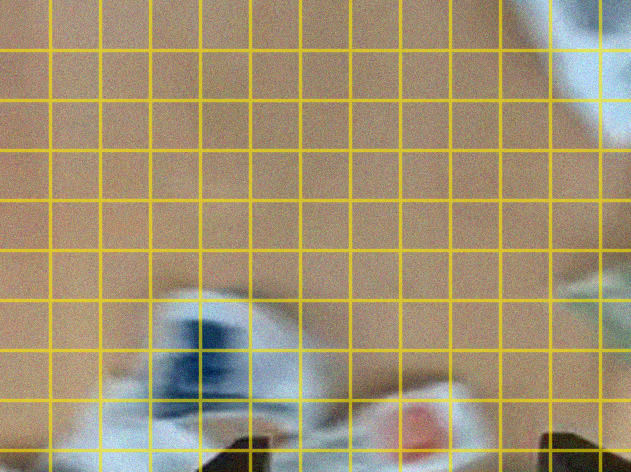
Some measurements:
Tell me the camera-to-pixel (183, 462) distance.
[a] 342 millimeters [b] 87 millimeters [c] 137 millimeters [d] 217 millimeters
[d]
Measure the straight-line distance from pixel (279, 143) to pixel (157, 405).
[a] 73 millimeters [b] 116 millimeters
[a]
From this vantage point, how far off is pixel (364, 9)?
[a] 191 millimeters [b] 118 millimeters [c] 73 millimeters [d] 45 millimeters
[a]
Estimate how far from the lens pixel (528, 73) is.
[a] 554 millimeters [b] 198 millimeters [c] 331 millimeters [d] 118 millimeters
[b]
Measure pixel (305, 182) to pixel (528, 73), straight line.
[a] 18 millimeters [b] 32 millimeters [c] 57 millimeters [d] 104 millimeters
[c]
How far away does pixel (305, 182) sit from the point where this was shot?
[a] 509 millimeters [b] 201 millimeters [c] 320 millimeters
[b]
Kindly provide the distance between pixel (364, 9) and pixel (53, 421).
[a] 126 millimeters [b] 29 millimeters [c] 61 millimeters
[a]
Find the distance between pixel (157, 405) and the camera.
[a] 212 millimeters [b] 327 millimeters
[a]
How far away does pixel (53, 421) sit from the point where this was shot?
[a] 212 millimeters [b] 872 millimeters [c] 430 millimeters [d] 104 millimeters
[a]
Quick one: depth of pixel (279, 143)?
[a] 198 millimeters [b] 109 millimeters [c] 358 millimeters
[a]
